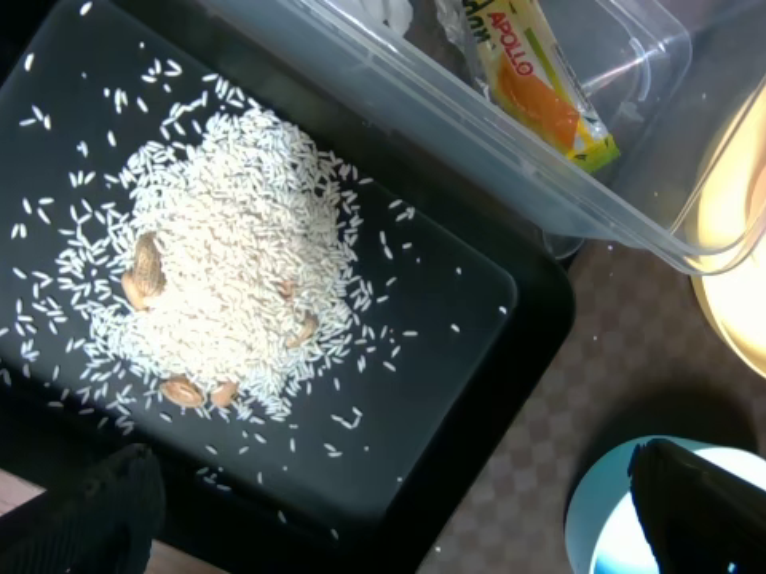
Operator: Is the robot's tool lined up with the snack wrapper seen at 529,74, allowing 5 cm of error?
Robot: No
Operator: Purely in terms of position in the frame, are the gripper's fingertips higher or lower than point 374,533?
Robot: Higher
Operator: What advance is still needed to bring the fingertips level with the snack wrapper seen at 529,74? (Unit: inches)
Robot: 7.4
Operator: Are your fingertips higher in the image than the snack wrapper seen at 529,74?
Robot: No
